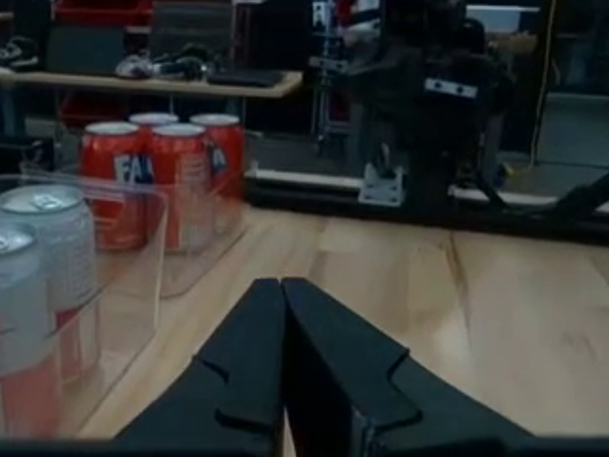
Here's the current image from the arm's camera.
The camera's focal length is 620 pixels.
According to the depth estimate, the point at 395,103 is 57 centimetres from the camera.
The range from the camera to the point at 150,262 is 50 centimetres.
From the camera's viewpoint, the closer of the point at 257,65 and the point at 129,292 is the point at 129,292.
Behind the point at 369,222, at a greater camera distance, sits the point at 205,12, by 248 centimetres.
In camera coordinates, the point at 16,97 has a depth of 311 centimetres.
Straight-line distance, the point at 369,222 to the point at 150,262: 33 centimetres.
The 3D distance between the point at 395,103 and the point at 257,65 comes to 328 centimetres.
